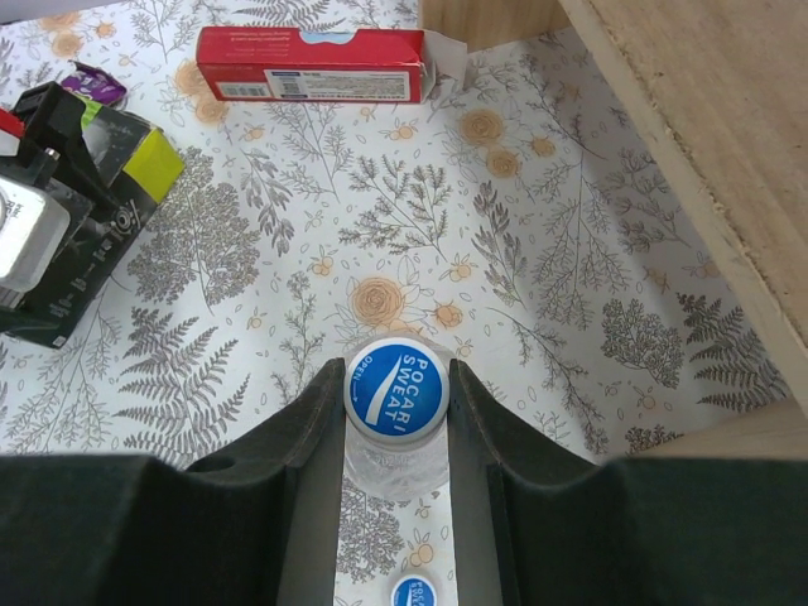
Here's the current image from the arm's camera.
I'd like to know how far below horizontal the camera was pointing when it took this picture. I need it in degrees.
70°
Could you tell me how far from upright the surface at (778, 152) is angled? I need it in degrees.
90°
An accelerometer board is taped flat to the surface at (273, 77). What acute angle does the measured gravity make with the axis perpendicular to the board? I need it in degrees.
89°
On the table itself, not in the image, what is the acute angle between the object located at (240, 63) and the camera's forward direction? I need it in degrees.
84°
